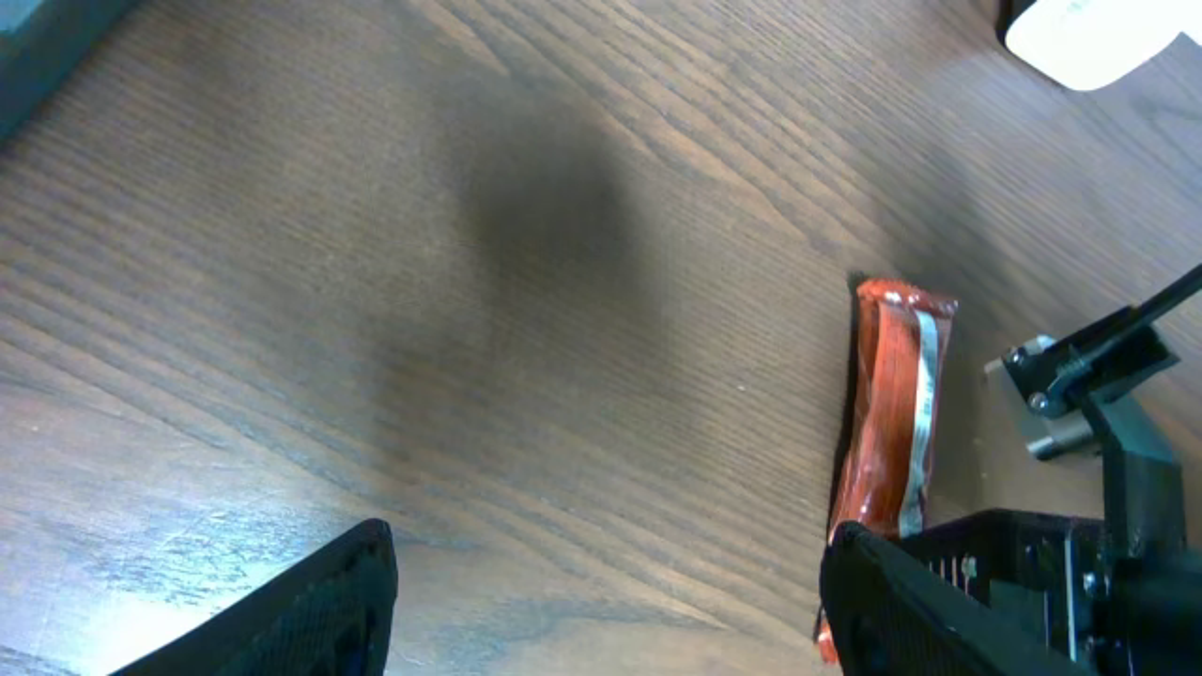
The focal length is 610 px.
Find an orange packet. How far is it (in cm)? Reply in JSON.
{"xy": [904, 337], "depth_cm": 29.0}
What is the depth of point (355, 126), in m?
0.24
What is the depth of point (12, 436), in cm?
18.3
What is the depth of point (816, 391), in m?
0.29
